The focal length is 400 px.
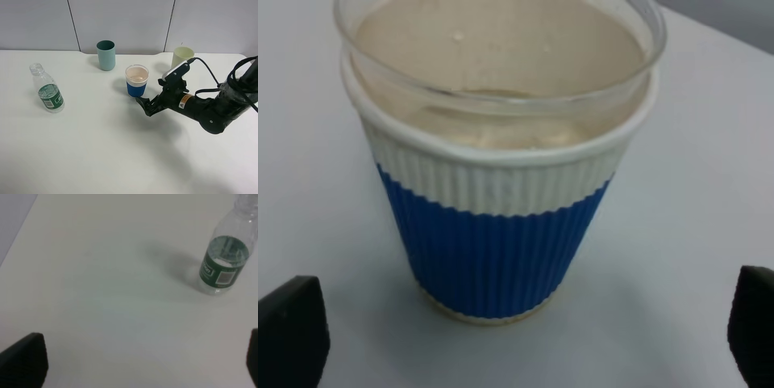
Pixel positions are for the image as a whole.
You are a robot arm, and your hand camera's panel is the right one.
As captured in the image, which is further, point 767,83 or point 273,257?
point 767,83

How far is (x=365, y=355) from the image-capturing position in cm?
13.7

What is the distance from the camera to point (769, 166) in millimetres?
244

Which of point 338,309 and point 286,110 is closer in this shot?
point 338,309

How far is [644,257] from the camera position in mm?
185

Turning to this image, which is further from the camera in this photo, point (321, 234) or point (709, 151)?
point (709, 151)

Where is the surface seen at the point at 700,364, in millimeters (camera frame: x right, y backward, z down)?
(71, -156, 70)

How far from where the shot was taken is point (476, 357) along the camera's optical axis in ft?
0.470

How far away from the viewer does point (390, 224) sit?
0.173m

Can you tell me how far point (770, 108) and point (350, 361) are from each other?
11.92 inches

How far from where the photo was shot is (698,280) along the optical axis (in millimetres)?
182

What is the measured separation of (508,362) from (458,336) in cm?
2.0

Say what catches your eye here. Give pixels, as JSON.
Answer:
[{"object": "cup", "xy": [501, 219]}]

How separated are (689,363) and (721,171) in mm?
118

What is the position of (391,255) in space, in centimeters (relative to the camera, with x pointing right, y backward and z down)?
(-5.0, -16.4, 3.1)

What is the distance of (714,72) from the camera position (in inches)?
12.08

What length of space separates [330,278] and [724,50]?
337 mm

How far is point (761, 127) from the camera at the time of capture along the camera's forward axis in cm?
27.0
